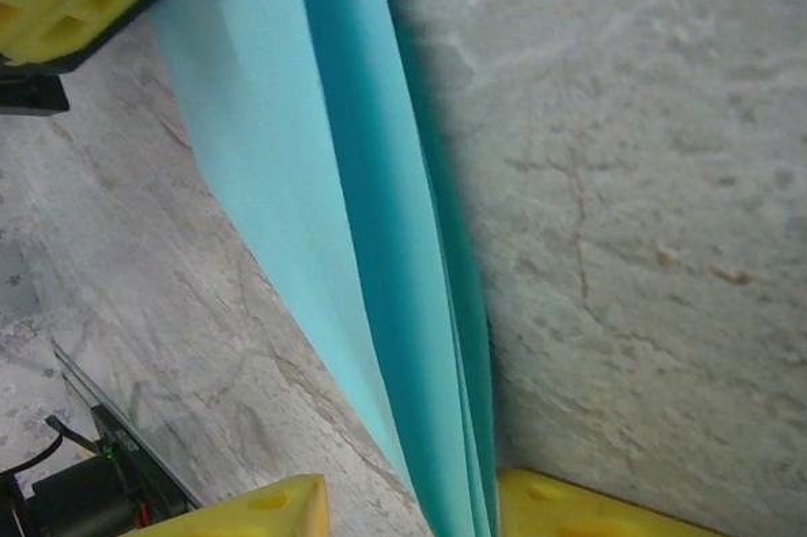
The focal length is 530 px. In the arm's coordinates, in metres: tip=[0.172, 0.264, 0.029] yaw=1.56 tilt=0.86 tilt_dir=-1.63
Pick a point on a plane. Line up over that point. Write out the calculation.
Plane: at (361, 241)
Going straight down, the gripper lands at: (420, 488)
Offset right in the image ~ -0.016 m
Offset up in the image ~ 0.042 m
Image right, in the arm's axes = (cos(yaw), sin(yaw)) = (cos(1.56), sin(1.56)) = (0.011, 1.000)
Image up, in the arm's axes = (-sin(yaw), cos(yaw)) = (-1.000, 0.011)
Move = offset right * image right + offset up * image up = -0.016 * (0.011, 1.000) + 0.042 * (-1.000, 0.011) = (-0.042, -0.016) m
New position = tip + move = (0.172, 0.264) + (-0.042, -0.016) = (0.130, 0.248) m
Length of the move = sqrt((-0.042)**2 + (-0.016)**2) = 0.045 m
Already lined up (within 0.02 m)? 0.045 >= 0.02, so no
